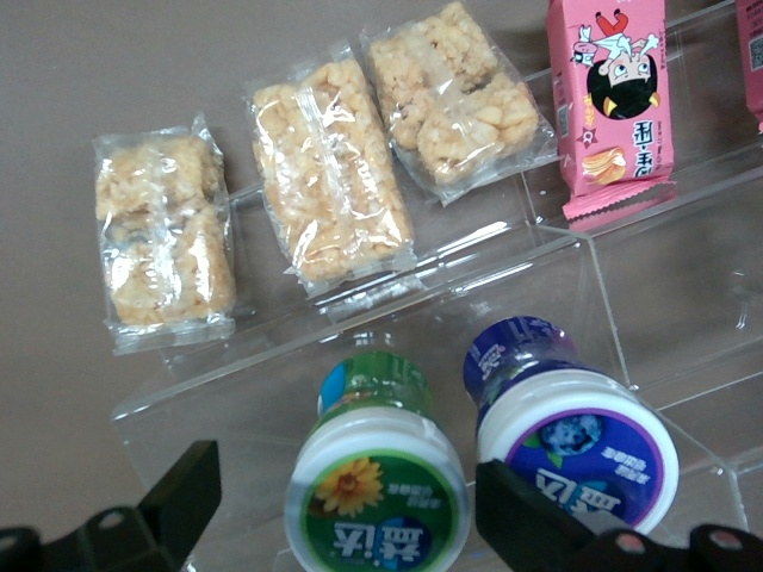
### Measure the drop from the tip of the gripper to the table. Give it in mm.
The drop is 144 mm.

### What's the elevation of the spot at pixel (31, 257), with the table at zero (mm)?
It's 0 mm up.

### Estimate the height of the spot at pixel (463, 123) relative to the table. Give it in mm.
Its height is 53 mm.

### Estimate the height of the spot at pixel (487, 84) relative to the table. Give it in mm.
Its height is 44 mm.

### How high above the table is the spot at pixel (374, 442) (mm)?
Its height is 168 mm.

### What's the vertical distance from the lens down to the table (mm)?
The camera is at 290 mm.

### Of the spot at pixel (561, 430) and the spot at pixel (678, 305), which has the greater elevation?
It's the spot at pixel (561, 430).

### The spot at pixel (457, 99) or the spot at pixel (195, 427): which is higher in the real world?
The spot at pixel (195, 427) is higher.

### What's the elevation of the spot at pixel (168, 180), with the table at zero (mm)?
It's 45 mm up.

